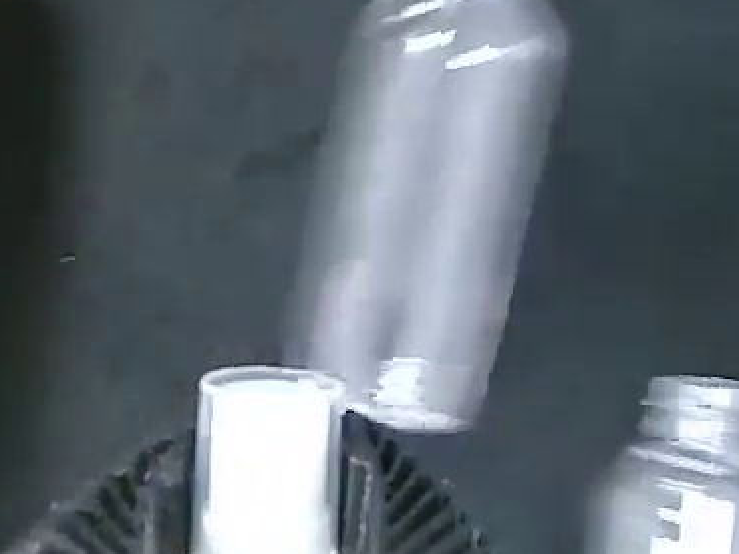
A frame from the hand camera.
Which lies at a shorter distance from the camera: the uncapped bottle at (438, 161) or the surface at (392, 517)? Answer: the surface at (392, 517)
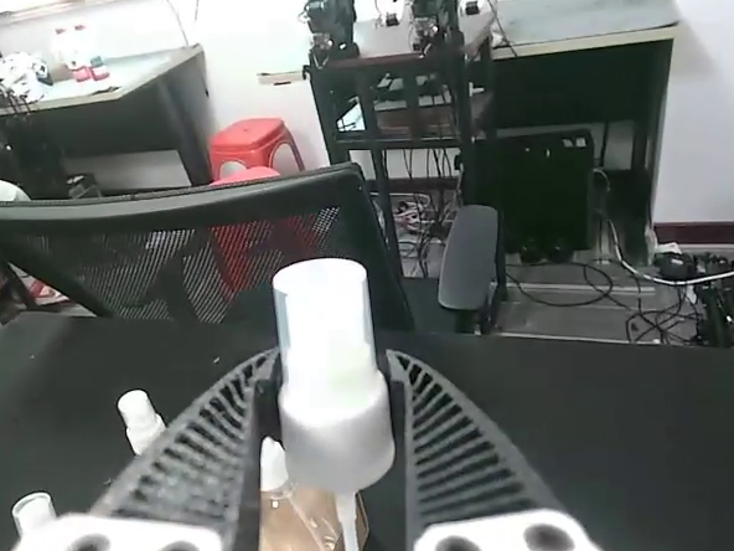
Which lies at a shorter distance from the camera: the office chair at (159, 246) or the surface at (460, 27)? Answer: the office chair at (159, 246)
